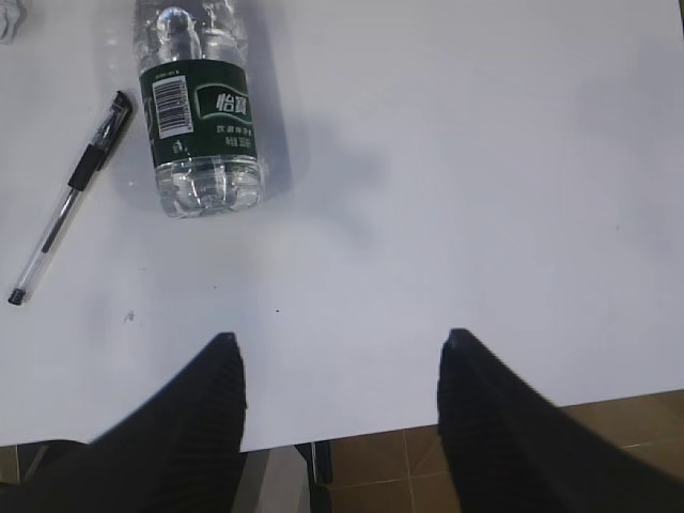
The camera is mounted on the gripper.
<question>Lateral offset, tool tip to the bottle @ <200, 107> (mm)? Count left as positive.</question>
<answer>+72</answer>
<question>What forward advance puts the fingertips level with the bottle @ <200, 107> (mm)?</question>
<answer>195</answer>
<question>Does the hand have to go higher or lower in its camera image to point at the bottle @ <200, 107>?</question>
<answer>up</answer>
